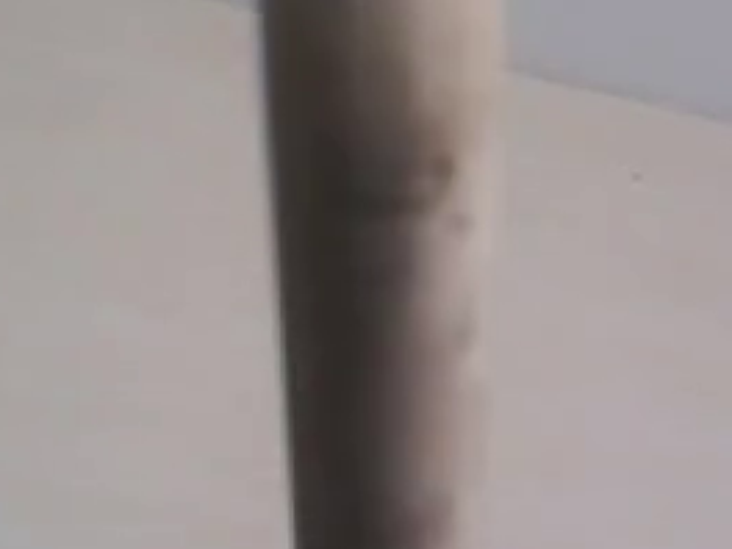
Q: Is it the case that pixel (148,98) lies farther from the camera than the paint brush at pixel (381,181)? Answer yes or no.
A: Yes.
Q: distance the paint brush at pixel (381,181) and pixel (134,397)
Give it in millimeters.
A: 312 millimeters.
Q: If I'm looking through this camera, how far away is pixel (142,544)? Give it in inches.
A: 13.3 inches.
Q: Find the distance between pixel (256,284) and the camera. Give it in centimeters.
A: 40.9 centimeters.
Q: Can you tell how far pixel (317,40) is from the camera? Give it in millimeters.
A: 61 millimeters.
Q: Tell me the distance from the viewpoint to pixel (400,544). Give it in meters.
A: 0.075 meters.
